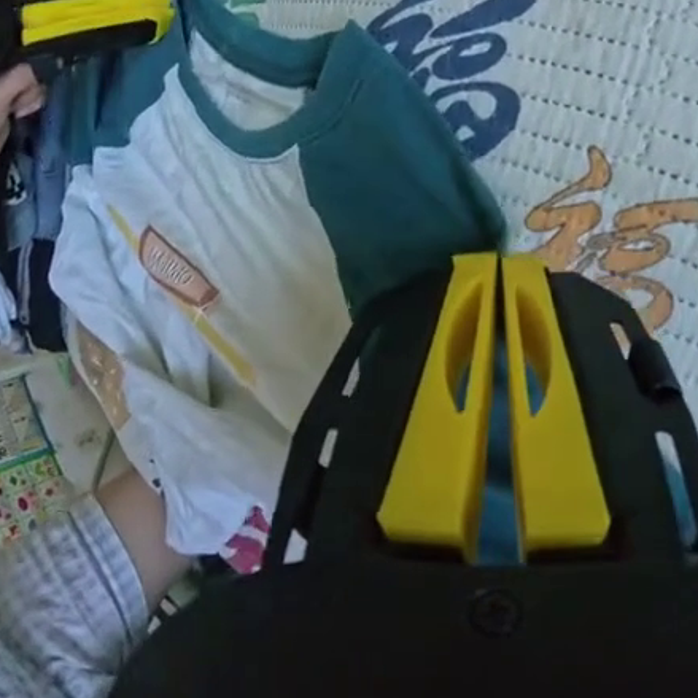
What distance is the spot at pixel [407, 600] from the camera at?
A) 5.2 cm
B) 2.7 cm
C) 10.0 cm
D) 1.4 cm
A)
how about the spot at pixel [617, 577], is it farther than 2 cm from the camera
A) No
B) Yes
B)
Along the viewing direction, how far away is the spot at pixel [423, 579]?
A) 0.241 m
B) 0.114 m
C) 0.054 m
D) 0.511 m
C)
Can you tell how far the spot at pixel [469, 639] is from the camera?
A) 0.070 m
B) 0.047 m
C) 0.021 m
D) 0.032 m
B)
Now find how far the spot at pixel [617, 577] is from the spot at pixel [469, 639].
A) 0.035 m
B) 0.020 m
B)
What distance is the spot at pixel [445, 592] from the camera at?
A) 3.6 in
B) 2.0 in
B)
